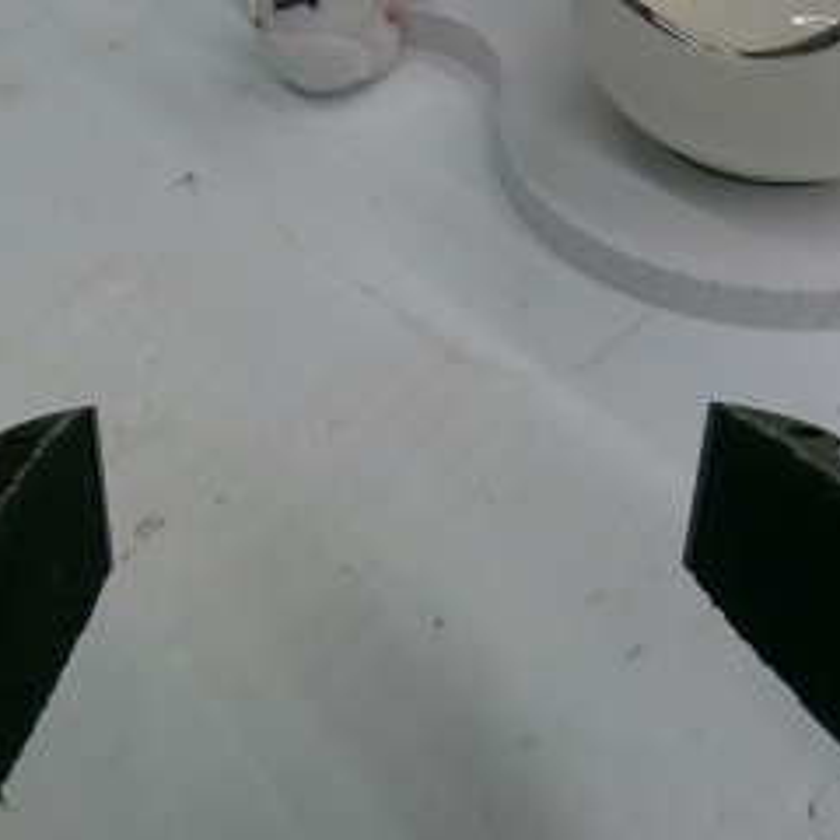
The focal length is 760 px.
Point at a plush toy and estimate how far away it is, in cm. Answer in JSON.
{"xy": [330, 40], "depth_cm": 27.6}
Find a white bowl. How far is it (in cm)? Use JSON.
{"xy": [785, 89], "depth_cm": 17.3}
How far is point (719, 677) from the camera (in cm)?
16.7
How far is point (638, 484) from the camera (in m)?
0.194
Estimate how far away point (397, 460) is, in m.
0.206
